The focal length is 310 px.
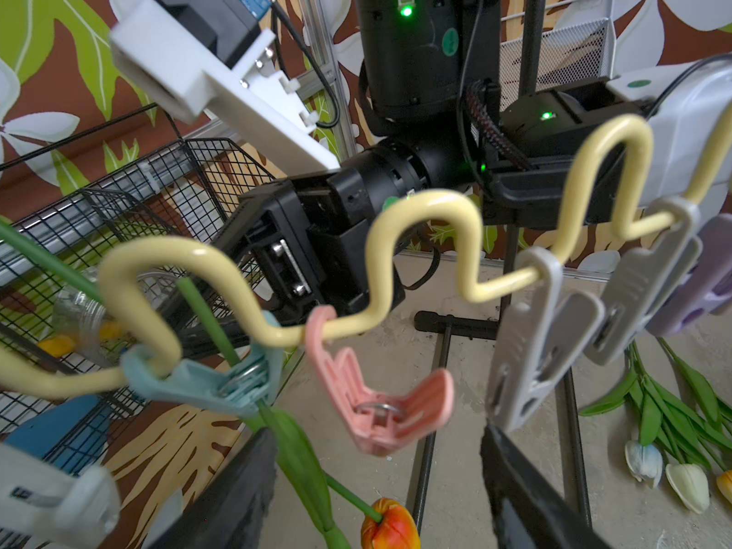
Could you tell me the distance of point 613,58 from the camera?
40.9 cm

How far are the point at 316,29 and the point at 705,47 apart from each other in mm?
581

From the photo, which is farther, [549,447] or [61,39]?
[549,447]

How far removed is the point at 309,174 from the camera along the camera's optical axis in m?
0.147

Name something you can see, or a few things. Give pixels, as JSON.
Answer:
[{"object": "pink clothespin", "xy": [376, 404]}, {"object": "clothes hanger", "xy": [425, 201]}]

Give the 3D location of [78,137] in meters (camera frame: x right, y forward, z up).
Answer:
(-0.251, 0.282, 0.113)

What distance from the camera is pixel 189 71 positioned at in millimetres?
115

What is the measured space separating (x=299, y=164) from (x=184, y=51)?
0.055 meters

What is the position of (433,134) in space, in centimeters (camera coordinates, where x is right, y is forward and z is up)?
(3.7, 16.7, 7.2)

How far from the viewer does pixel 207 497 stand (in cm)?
6.9

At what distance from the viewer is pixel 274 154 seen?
0.149 m

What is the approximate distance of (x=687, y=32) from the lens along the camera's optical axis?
1.210 feet

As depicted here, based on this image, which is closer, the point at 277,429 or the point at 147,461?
the point at 277,429

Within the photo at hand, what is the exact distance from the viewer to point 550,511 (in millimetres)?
62

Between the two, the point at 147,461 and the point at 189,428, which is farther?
the point at 189,428

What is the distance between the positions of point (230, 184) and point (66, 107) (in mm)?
184

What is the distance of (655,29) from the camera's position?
380 millimetres

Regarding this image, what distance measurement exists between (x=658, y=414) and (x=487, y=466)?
0.466 metres
